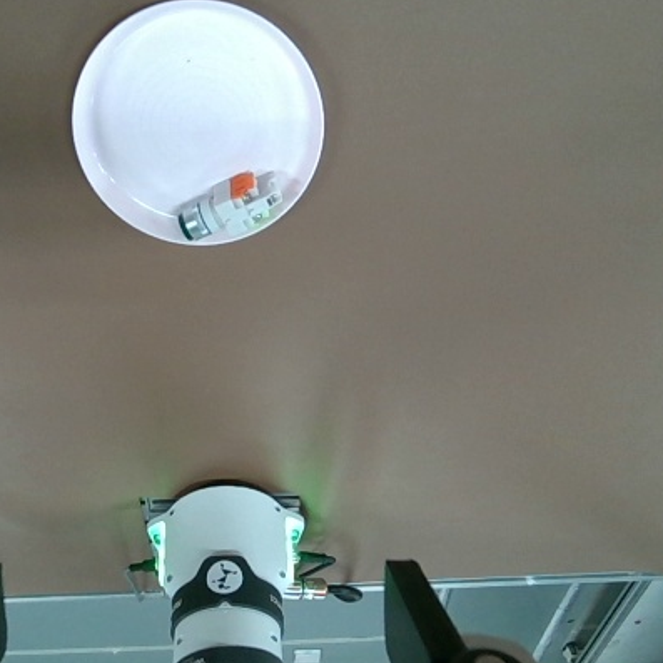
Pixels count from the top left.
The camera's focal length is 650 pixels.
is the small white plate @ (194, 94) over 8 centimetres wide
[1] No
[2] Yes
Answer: 2
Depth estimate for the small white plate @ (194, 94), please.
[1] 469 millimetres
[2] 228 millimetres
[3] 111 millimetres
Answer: 1
